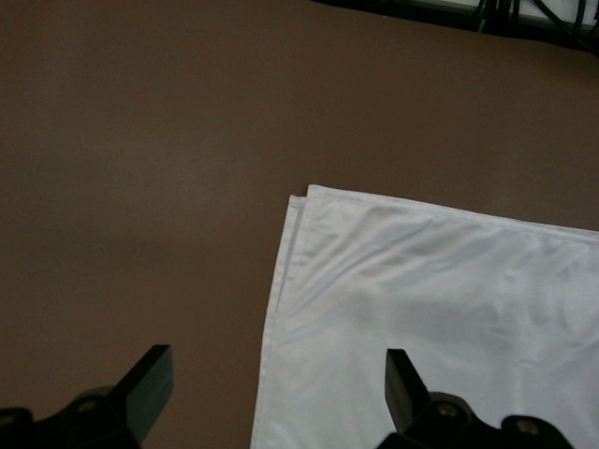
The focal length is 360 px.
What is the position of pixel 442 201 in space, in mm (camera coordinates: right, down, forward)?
(149, -29, 387)

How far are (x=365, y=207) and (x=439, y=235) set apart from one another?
0.08 m

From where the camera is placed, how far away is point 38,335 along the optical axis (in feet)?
1.36

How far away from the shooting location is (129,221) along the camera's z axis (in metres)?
0.40

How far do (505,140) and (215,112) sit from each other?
312 mm

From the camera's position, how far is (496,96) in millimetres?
379

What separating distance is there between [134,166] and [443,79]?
0.35 meters

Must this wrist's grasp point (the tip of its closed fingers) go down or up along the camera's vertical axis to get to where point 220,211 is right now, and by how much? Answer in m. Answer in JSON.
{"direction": "up", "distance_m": 0.081}

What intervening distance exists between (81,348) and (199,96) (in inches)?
12.42

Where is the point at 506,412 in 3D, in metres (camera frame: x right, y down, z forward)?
(0.225, 0.202, 0.395)

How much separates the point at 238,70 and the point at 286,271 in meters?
0.22

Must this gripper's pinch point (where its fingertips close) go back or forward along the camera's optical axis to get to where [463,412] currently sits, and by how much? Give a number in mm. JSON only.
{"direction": "back", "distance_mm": 61}

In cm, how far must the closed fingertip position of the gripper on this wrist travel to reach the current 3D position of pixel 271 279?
23.7

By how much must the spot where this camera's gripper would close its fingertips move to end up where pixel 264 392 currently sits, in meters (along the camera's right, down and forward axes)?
(-0.032, 0.122, 0.242)

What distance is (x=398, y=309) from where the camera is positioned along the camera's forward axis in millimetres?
394

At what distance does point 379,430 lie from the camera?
40.3cm

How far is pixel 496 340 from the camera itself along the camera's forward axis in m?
0.39

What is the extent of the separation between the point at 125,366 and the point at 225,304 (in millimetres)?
137

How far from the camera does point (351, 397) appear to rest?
1.319 feet

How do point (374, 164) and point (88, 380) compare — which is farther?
point (88, 380)

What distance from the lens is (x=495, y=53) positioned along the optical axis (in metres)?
0.38

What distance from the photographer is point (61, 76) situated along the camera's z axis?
398 mm

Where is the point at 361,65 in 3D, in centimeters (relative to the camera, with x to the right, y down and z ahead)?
(6.3, -17.4, 38.4)
